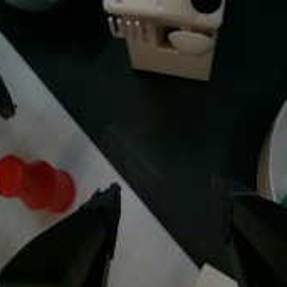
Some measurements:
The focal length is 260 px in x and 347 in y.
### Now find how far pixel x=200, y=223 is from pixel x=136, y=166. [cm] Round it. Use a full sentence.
Measured point to point, pixel x=136, y=166 and pixel x=200, y=223 are 7 cm apart.

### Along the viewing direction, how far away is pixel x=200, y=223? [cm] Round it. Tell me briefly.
Pixel x=200, y=223 has a depth from the camera of 24 cm.

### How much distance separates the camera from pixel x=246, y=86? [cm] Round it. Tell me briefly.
Pixel x=246, y=86 appears at a camera distance of 26 cm.

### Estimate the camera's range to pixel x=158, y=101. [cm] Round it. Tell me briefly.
Pixel x=158, y=101 sits 27 cm from the camera.

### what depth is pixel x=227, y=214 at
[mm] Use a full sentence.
From where the picture was taken, pixel x=227, y=214 is about 121 mm away.

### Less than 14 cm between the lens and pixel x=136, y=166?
no

